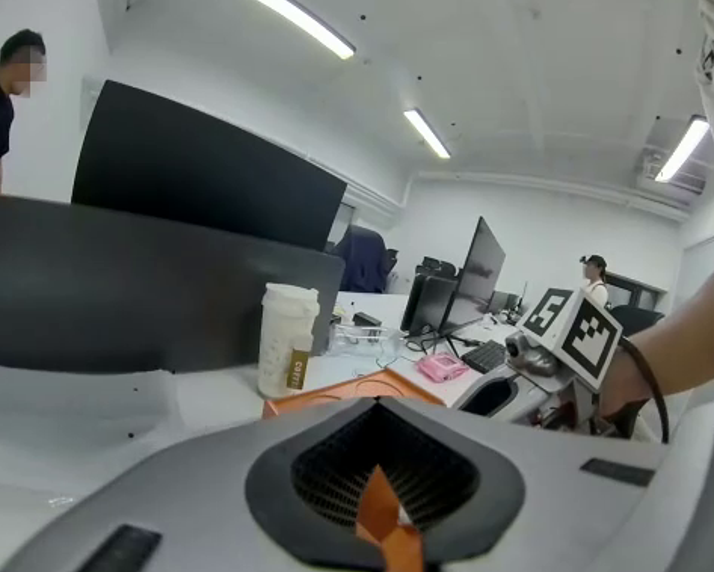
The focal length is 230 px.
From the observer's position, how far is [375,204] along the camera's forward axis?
4.285m

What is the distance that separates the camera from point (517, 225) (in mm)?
3138

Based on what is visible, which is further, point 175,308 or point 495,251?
point 495,251

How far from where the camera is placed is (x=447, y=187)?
3.953 meters

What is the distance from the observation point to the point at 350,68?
2.352 m

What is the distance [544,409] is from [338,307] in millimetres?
920

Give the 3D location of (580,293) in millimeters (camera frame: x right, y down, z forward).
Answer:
(183, 7, 138)

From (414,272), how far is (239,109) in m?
3.884

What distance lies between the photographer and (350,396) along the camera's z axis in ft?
1.082

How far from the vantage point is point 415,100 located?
8.913 ft

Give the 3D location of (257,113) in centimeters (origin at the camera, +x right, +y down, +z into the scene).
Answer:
(-135.9, -226.4, 247.3)

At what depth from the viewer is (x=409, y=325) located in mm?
854

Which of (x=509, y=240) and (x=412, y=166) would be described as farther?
(x=412, y=166)

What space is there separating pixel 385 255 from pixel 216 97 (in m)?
2.920

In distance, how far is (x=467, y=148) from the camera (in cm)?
352.0

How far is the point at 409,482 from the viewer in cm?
7.3

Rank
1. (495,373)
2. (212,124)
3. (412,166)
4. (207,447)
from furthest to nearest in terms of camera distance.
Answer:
(412,166), (212,124), (495,373), (207,447)

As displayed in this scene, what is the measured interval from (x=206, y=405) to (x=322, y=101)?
13.152 ft

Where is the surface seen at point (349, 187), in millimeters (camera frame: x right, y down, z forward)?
(-142, -1659, 3659)

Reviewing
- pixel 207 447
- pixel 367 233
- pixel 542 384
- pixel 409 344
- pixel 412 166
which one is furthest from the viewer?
pixel 412 166

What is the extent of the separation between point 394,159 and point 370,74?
6.083 feet

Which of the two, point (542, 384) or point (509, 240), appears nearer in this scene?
point (542, 384)

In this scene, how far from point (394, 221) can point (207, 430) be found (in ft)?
15.775
